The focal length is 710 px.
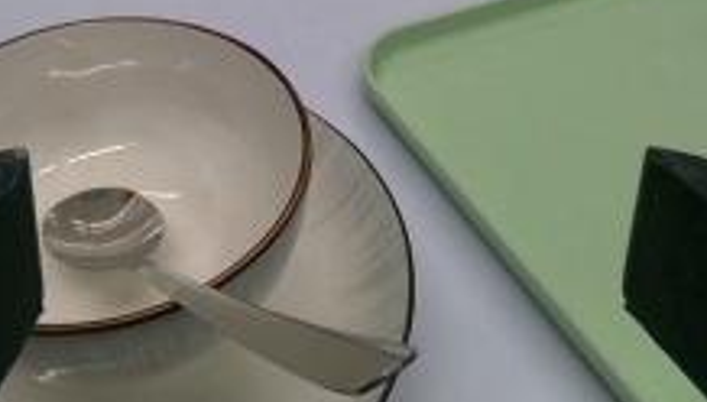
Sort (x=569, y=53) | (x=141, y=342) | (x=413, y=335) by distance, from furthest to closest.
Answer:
(x=569, y=53) > (x=413, y=335) > (x=141, y=342)

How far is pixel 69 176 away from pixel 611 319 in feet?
0.595

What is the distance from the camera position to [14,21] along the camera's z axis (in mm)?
327

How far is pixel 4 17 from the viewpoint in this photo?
32.8 cm

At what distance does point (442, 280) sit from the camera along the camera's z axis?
0.248 meters

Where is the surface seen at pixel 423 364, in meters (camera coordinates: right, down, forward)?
(0.020, 0.050, 0.226)

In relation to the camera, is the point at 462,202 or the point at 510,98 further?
the point at 510,98

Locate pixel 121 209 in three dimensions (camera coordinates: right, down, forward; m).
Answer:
(-0.075, 0.003, 0.221)

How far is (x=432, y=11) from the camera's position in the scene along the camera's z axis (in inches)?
14.03

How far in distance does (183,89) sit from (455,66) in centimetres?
14.8

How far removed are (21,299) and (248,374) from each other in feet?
0.439

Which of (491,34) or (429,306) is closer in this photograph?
(429,306)

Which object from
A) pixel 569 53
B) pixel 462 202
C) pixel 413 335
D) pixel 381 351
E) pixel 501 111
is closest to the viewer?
pixel 381 351

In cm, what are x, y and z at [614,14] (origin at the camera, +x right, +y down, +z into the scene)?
(12.9, -9.4, 36.3)

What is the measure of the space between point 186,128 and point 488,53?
165mm

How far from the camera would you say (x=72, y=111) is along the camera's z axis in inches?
8.56

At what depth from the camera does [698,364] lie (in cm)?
9.1

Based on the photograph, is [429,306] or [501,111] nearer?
[429,306]

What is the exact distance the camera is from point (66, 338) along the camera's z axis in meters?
0.143

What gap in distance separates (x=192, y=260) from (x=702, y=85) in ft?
0.789

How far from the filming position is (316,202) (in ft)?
0.797

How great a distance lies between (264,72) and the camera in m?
0.206

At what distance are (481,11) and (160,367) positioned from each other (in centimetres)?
24.5
